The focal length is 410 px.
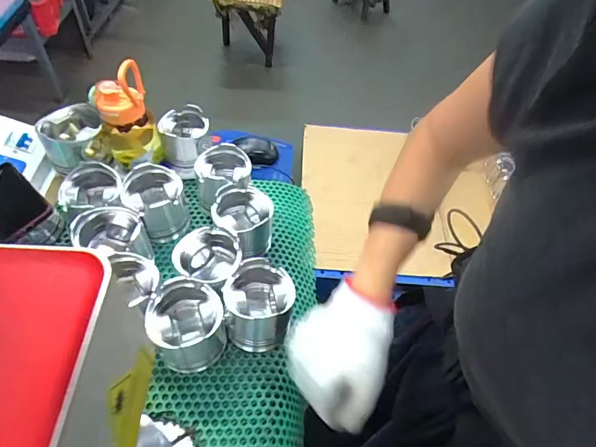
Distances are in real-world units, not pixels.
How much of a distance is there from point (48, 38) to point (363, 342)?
2.19m

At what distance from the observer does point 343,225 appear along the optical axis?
172.3 cm

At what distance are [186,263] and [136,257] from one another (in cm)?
7.0

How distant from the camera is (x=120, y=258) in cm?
55.1

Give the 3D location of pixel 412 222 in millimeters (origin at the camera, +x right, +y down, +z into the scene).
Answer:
(123, -1, 436)

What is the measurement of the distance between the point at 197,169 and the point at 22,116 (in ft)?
6.67

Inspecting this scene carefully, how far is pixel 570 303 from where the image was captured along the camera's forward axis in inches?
8.14

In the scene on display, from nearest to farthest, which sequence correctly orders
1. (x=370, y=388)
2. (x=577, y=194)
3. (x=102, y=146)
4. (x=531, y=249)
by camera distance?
(x=577, y=194)
(x=531, y=249)
(x=370, y=388)
(x=102, y=146)

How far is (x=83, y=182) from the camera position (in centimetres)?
65.6

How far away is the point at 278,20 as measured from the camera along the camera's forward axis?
2.47 m

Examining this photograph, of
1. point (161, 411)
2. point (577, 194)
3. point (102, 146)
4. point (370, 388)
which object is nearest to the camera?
point (577, 194)

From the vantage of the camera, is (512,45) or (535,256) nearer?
(535,256)

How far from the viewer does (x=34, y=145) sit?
75.1 centimetres

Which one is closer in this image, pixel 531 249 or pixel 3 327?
pixel 3 327

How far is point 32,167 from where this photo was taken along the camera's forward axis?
756 millimetres

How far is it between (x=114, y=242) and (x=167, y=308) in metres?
0.16

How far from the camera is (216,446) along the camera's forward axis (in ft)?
1.60

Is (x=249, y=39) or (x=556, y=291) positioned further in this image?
(x=249, y=39)

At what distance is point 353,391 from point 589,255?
0.856 feet

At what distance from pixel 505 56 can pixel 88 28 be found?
2.53 metres

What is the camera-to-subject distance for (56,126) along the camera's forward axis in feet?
2.42

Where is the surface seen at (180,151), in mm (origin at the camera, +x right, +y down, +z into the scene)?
(-223, -136, 771)

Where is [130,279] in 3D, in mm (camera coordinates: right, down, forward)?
(-241, 80, 586)
